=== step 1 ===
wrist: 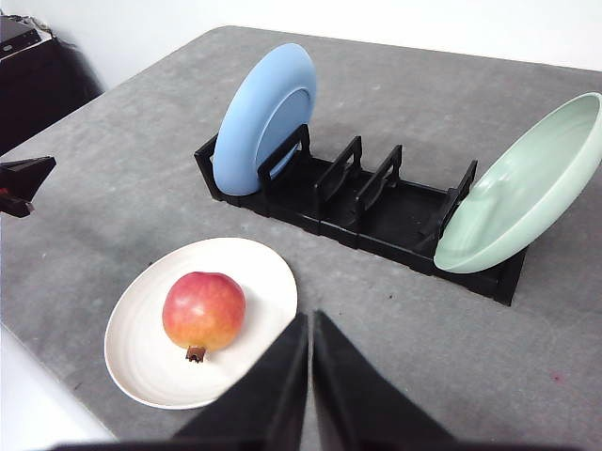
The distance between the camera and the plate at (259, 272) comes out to 0.48 m.
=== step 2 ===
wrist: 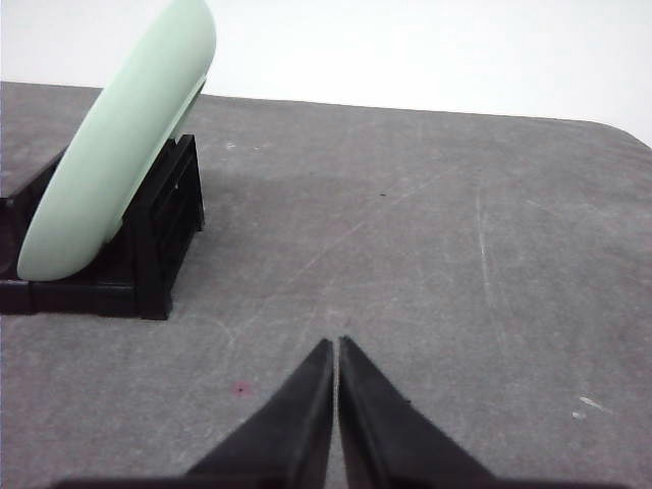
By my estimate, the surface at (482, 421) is 0.24 m from the camera.
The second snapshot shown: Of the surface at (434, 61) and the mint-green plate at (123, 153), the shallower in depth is the mint-green plate at (123, 153).
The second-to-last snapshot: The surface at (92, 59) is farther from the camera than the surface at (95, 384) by 1.15 m.
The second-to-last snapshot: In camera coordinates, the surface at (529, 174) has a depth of 0.43 m.
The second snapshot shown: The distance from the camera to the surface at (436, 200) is 0.45 m.
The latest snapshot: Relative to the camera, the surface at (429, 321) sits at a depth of 0.31 m.
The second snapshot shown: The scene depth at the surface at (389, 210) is 0.43 m.
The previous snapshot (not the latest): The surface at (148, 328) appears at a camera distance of 0.46 m.
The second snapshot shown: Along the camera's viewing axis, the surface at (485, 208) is 0.45 m out.
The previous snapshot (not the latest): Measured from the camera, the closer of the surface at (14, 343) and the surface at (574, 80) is the surface at (14, 343).
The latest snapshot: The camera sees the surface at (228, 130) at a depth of 0.57 m.
